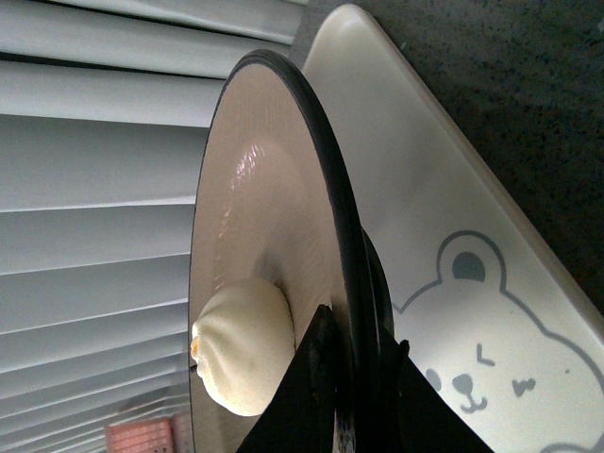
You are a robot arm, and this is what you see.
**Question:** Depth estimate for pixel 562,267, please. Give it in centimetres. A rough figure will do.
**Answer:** 12 centimetres

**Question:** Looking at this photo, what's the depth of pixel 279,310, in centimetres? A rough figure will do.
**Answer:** 16 centimetres

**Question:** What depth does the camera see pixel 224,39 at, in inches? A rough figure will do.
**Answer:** 11 inches

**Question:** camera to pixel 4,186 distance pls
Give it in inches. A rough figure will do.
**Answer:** 12 inches

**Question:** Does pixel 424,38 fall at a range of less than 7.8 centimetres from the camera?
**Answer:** no

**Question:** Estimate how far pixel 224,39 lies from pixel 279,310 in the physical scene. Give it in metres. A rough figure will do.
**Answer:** 0.23 metres

